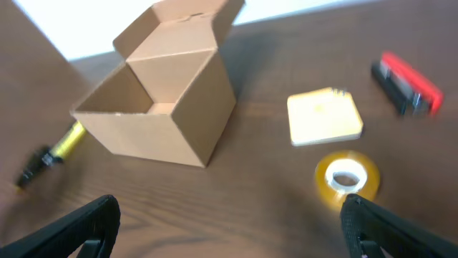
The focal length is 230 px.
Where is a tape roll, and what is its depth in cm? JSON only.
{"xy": [346, 163], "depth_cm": 23.4}
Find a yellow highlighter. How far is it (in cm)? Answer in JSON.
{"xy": [48, 156], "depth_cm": 43.7}
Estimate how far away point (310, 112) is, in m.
0.301
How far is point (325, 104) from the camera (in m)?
0.301
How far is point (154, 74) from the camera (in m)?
0.405
